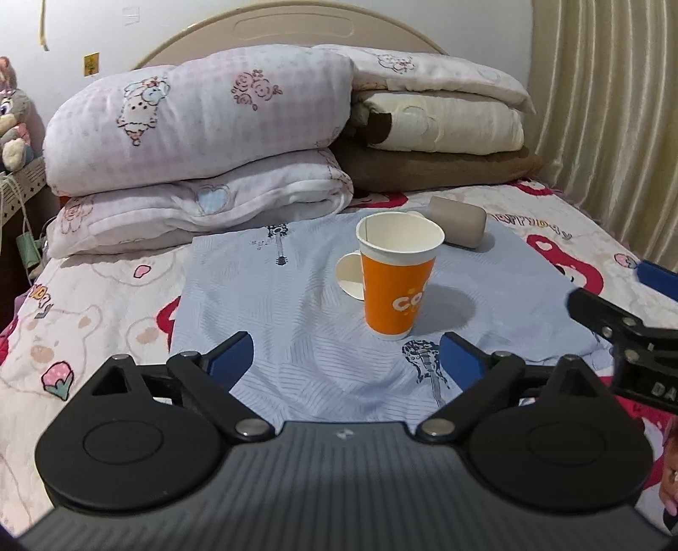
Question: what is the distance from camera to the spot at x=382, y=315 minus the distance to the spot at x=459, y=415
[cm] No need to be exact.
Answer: It's 28 cm farther away.

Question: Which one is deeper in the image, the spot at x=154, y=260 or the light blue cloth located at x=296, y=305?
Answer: Farther: the spot at x=154, y=260

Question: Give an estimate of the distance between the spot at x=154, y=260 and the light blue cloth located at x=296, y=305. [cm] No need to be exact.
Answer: About 32 cm, straight-line.

